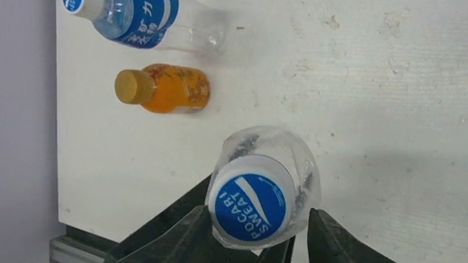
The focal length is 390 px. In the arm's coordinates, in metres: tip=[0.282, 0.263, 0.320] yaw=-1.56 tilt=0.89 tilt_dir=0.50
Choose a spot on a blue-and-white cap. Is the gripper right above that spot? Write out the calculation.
Blue-and-white cap: pixel (249, 201)
Going straight down, the gripper lands at: (259, 210)
Gap right in the picture ≈ 0.004 m
Gap up in the picture ≈ 0.007 m
Picture right, in the arm's axes = (cos(yaw), sin(yaw)) = (cos(-1.56), sin(-1.56)) = (0.011, -1.000)
Picture up, in the arm's axes = (-sin(yaw), cos(yaw)) = (1.000, 0.011)
Move = gap right · picture right + gap up · picture up = 0.004 · (0.011, -1.000) + 0.007 · (1.000, 0.011) = (0.007, -0.004) m
New position = tip + move = (0.282, 0.263) + (0.007, -0.004) = (0.289, 0.259) m
Length of the move = √(0.007² + (-0.004)²) = 0.008 m
Lined up (within 0.02 m)? 0.008 < 0.02, so yes
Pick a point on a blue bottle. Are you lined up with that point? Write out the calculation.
Blue bottle: pixel (144, 16)
Going straight down, the gripper lands at: (259, 210)
Gap right in the picture ≈ -0.232 m
Gap up in the picture ≈ 0.137 m
Picture right, in the arm's axes = (cos(yaw), sin(yaw)) = (cos(-1.56), sin(-1.56)) = (0.011, -1.000)
Picture up, in the arm's axes = (-sin(yaw), cos(yaw)) = (1.000, 0.011)
Move = gap right · picture right + gap up · picture up = -0.232 · (0.011, -1.000) + 0.137 · (1.000, 0.011) = (0.134, 0.234) m
New position = tip + move = (0.282, 0.263) + (0.134, 0.234) = (0.416, 0.497) m
Length of the move = √(0.134² + 0.234²) = 0.270 m
Lined up (within 0.02 m)? 0.270 ≥ 0.02, so no
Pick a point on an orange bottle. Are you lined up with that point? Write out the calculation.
Orange bottle: pixel (165, 86)
Going straight down, the gripper lands at: (259, 210)
Gap right in the picture ≈ -0.270 m
Gap up in the picture ≈ 0.073 m
Picture right, in the arm's axes = (cos(yaw), sin(yaw)) = (cos(-1.56), sin(-1.56)) = (0.011, -1.000)
Picture up, in the arm's axes = (-sin(yaw), cos(yaw)) = (1.000, 0.011)
Move = gap right · picture right + gap up · picture up = -0.270 · (0.011, -1.000) + 0.073 · (1.000, 0.011) = (0.070, 0.271) m
New position = tip + move = (0.282, 0.263) + (0.070, 0.271) = (0.352, 0.534) m
Length of the move = √(0.070² + 0.271²) = 0.280 m
Lined up (within 0.02 m)? 0.280 ≥ 0.02, so no
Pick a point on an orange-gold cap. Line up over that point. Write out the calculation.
Orange-gold cap: pixel (133, 84)
Going straight down, the gripper lands at: (259, 210)
Gap right in the picture ≈ -0.282 m
Gap up in the picture ≈ 0.074 m
Picture right, in the arm's axes = (cos(yaw), sin(yaw)) = (cos(-1.56), sin(-1.56)) = (0.011, -1.000)
Picture up, in the arm's axes = (-sin(yaw), cos(yaw)) = (1.000, 0.011)
Move = gap right · picture right + gap up · picture up = -0.282 · (0.011, -1.000) + 0.074 · (1.000, 0.011) = (0.071, 0.283) m
New position = tip + move = (0.282, 0.263) + (0.071, 0.283) = (0.353, 0.546) m
Length of the move = √(0.071² + 0.283²) = 0.292 m
Lined up before the move (within 0.02 m)? 0.292 ≥ 0.02, so no
